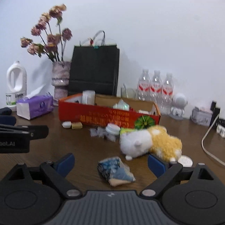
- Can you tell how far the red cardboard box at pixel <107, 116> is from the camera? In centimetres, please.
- 37.5 cm
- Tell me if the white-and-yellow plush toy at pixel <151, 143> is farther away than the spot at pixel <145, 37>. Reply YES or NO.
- NO
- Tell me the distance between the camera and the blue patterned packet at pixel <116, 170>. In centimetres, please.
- 18.9 cm
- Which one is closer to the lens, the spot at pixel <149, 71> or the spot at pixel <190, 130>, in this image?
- the spot at pixel <190, 130>
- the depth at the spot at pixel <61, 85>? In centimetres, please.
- 68.9 cm
